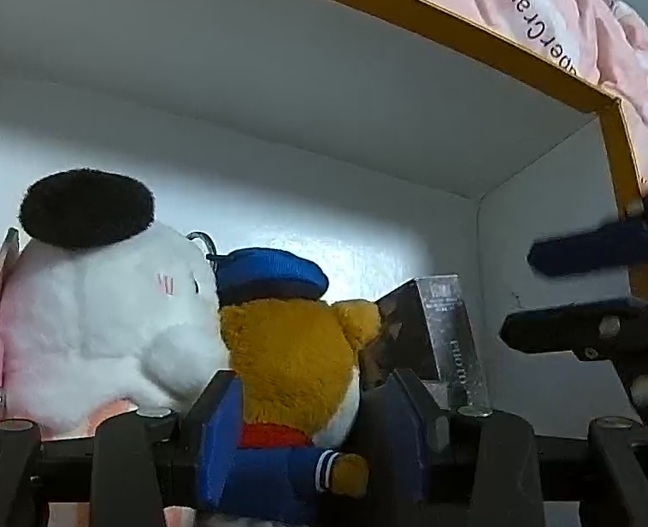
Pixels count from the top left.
Query: From where this photo was taken, how far away is point (415, 138)? Answer in a sentence.
Result: I'd estimate 31.5 centimeters.
Query: Need depth of point (471, 174) from the camera. Tell me briefly.
Result: Estimated at 34.3 centimeters.
Query: Estimate depth: point (71, 125). Tell me briefly.
Result: Roughly 26.7 centimeters from the viewpoint.
Query: distance point (431, 308) and point (621, 119)
Tell me briefly.
Result: 13.0 centimeters
Query: What is the distance between the camera and point (241, 162)? Tell me briefly.
Result: Looks like 30.3 centimeters.
Query: What distance separates point (210, 137) from the camera? Tell me briefly.
Result: Maybe 29.9 centimeters.
